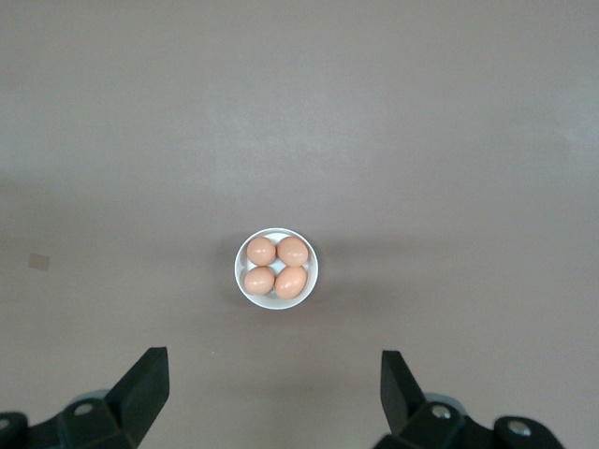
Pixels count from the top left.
Query: How far is pixel (30, 127) from me, looking through this camera?
[1] 0.54 metres
[2] 0.25 metres
Result: 1
Query: Quick check: how far is the white bowl seen at (309, 280) from pixel (162, 179)?
[1] 0.27 metres
[2] 0.55 metres
Result: 1
Query: Tell me how far into the scene the white bowl seen at (309, 280) sits, measured from the camera.
[1] 0.25 metres
[2] 0.12 metres
[3] 0.53 metres
Result: 3
Query: Distance of pixel (42, 204) from the lens?
[1] 1.01 metres
[2] 0.55 metres
Result: 2
Query: Report the point-to-point distance between pixel (382, 30) and pixel (135, 77).
[1] 0.17 metres
[2] 0.37 metres
[3] 0.80 metres
[4] 0.08 metres
Result: 2
Query: At what distance from the camera does pixel (382, 30) appear?
[1] 1.14 metres
[2] 0.25 metres
[3] 0.53 metres
[4] 2.43 metres
Result: 3
